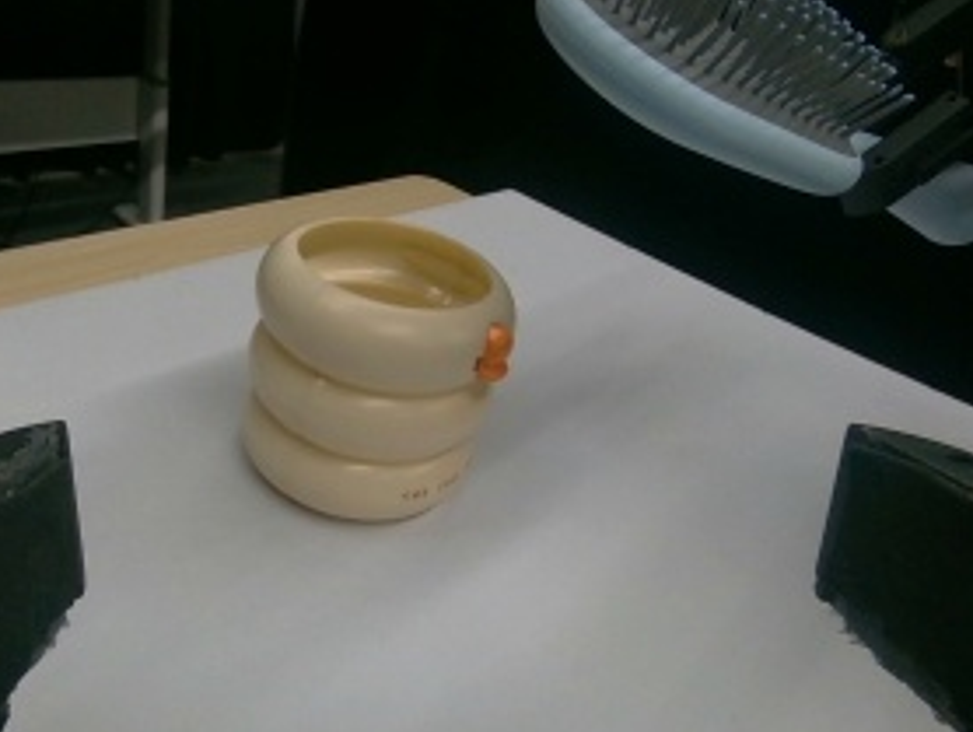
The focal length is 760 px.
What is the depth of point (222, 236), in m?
0.558
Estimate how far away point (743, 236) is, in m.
1.165
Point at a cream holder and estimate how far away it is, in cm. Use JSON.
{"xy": [383, 334], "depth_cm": 26.4}
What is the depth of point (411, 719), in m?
0.250
